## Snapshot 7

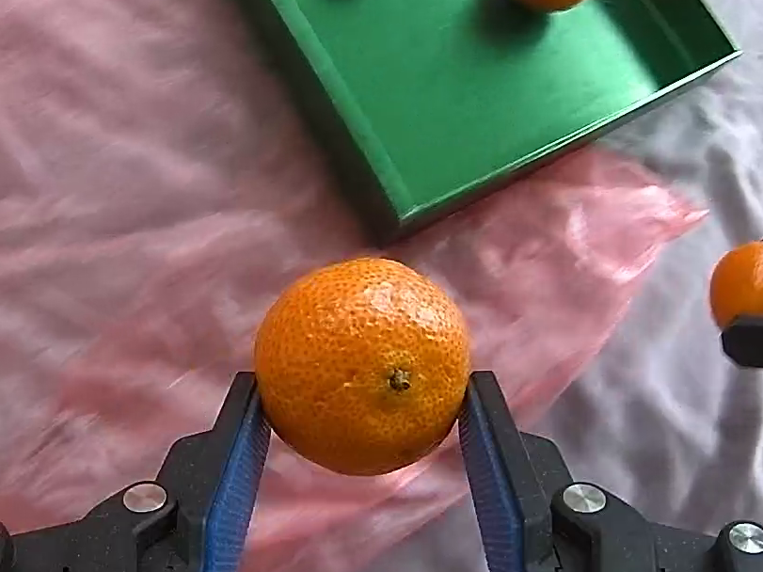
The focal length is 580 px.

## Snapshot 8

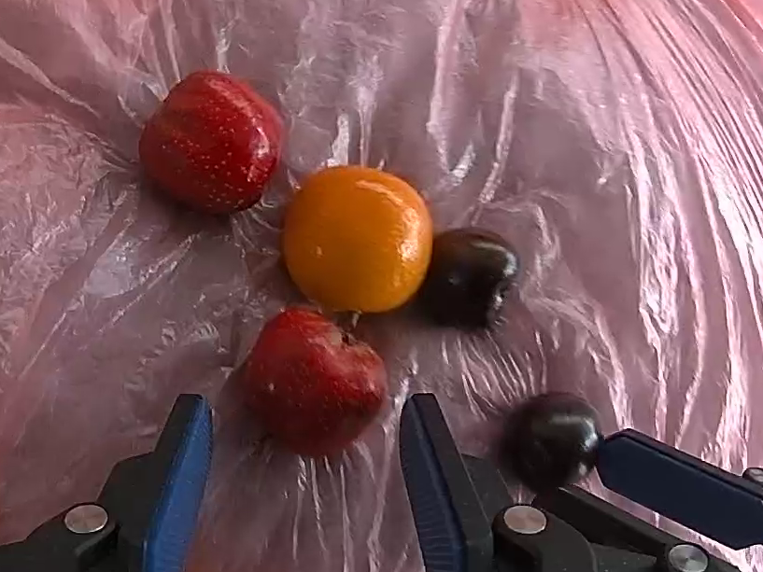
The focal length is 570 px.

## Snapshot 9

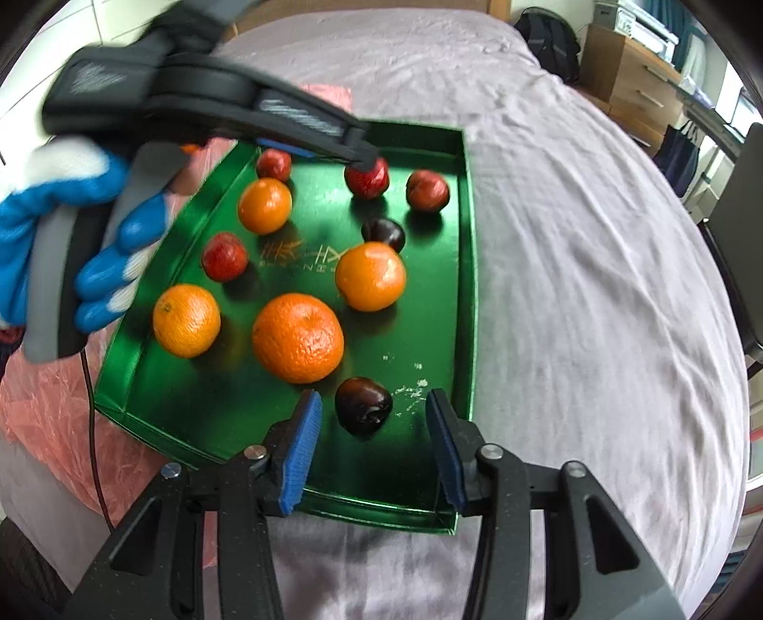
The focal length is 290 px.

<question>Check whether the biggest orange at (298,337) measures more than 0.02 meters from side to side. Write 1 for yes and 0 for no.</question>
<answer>1</answer>
